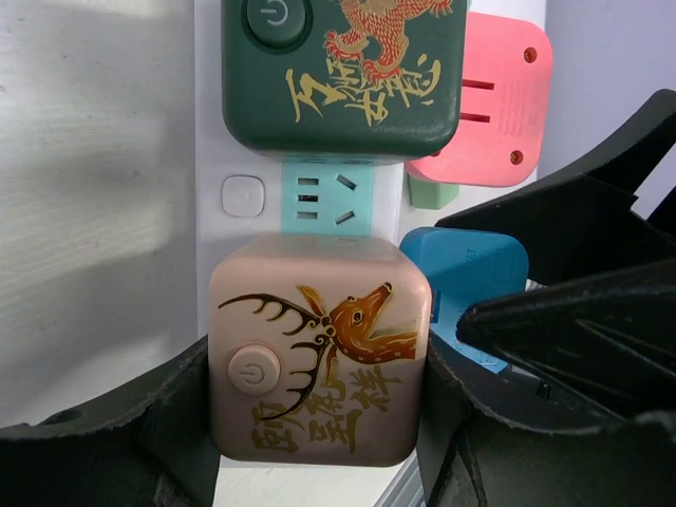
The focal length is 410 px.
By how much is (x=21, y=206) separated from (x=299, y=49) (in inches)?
3.94

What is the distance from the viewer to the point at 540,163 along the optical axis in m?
0.654

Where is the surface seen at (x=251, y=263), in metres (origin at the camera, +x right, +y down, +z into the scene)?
(-0.022, 0.002, 0.099)

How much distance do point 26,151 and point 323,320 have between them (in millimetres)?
106

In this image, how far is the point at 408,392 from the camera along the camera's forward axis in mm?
83

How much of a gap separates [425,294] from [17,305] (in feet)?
0.409

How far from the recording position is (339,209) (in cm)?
14.4

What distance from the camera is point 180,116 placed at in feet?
0.534

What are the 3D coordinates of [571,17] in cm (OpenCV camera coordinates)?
(31.6, -33.3, 56.6)

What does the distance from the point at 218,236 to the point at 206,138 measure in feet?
0.106

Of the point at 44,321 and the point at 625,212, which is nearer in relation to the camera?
the point at 44,321

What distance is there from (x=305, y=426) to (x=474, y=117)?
0.444 feet

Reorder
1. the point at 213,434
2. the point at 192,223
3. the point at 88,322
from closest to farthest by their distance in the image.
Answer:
the point at 213,434 → the point at 88,322 → the point at 192,223

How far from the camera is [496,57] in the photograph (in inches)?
6.47

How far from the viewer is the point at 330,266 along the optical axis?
0.327ft

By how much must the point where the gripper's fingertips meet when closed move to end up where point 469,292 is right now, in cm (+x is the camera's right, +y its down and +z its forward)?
(6.1, -0.9, 2.8)

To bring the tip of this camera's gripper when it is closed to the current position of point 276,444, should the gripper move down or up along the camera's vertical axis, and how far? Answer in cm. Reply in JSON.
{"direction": "down", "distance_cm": 2.1}

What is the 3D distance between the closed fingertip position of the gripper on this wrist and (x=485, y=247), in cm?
7.8

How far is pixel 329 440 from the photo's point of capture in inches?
3.96

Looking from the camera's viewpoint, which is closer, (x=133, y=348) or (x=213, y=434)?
(x=213, y=434)

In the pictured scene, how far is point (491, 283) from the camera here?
0.177 m

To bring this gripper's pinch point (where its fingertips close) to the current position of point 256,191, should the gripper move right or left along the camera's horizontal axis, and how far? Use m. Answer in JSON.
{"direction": "left", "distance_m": 0.022}

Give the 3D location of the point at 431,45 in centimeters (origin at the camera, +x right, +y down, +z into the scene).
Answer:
(2.0, -4.8, 9.3)

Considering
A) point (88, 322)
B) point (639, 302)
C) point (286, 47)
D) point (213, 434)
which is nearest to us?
point (213, 434)

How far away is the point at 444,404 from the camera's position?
7.6cm

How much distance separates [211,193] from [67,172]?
47 millimetres

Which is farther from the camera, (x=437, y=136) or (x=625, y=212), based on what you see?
(x=625, y=212)
